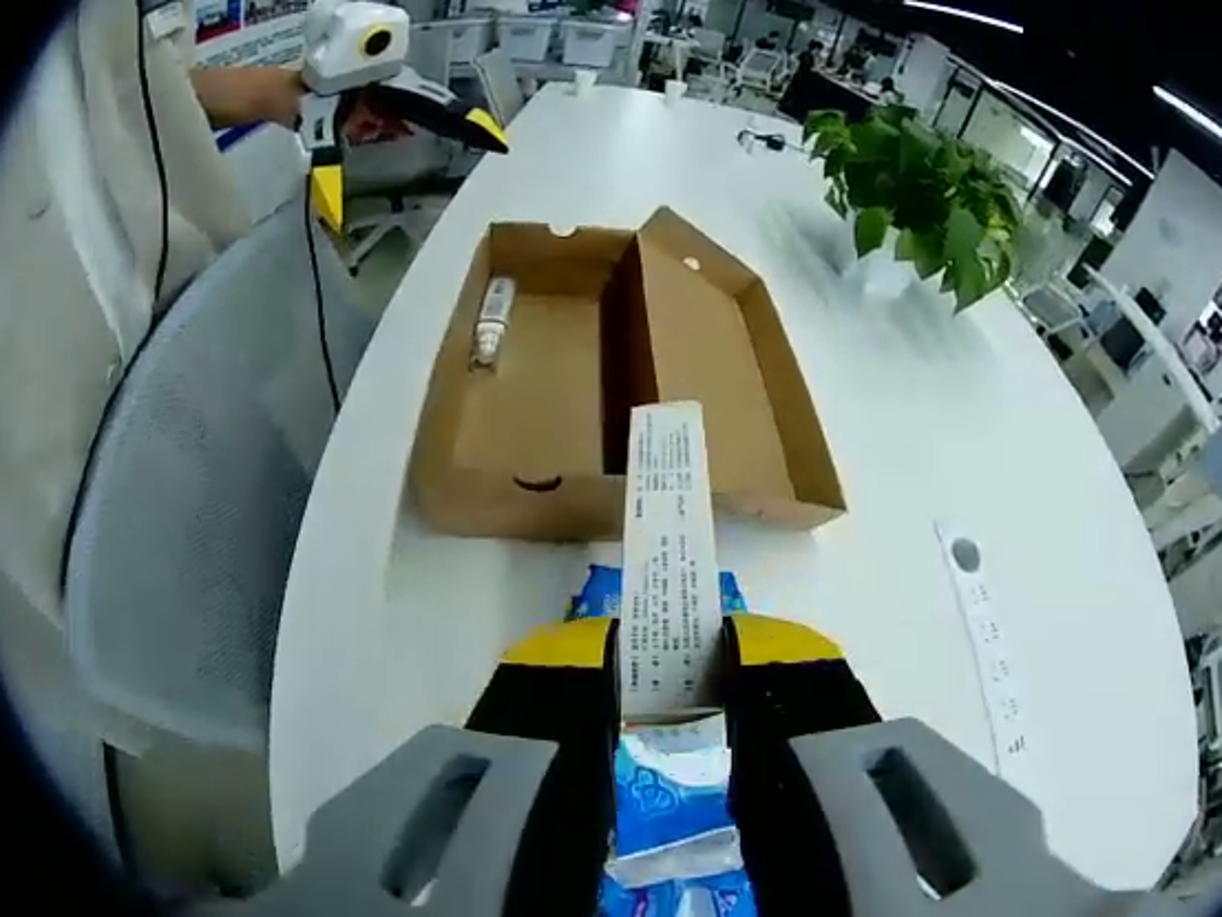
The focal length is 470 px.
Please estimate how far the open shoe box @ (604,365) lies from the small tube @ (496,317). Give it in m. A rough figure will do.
Straight line: 0.11 meters.
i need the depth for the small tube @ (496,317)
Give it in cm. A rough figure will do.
I'd estimate 41 centimeters.
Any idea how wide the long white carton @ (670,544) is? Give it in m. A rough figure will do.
0.03 meters
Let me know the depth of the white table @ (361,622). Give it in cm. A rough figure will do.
Estimated at 24 centimeters.
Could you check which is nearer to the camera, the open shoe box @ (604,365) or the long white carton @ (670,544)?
The closer one is the long white carton.
